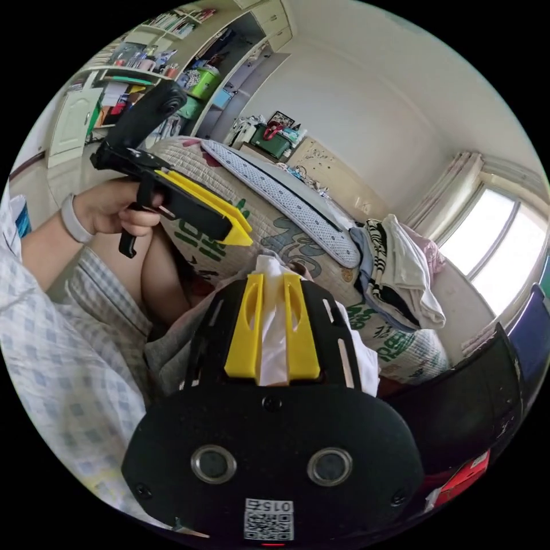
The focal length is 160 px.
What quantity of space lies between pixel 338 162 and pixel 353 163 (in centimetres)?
26.2

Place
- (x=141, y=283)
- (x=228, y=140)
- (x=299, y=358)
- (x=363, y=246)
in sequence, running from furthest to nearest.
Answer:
(x=228, y=140) > (x=363, y=246) > (x=141, y=283) > (x=299, y=358)

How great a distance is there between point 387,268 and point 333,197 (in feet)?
8.55

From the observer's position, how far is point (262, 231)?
0.38m

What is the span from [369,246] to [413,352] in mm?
506

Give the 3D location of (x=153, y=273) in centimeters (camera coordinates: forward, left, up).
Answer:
(37.6, 34.0, 1.7)

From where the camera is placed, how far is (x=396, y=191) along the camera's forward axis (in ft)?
7.17

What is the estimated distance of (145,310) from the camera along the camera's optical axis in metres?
0.38

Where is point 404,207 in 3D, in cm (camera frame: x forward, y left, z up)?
(230.1, -243.6, 136.8)

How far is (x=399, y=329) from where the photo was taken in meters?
0.46

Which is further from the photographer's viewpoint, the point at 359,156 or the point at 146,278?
the point at 359,156

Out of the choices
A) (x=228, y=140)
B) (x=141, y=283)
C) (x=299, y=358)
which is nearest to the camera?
(x=299, y=358)

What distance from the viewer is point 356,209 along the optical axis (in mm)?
2588

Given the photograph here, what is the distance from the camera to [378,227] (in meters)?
0.59

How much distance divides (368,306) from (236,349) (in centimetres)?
47.7

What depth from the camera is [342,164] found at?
219.0cm

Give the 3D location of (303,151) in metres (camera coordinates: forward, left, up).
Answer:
(2.133, -0.455, 2.080)

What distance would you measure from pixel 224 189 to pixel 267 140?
2.42 meters

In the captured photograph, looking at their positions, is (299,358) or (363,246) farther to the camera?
(363,246)

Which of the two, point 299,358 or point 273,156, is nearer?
point 299,358

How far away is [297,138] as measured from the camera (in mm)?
1971

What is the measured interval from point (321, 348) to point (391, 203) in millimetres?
3429

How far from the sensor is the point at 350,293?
42.5 cm
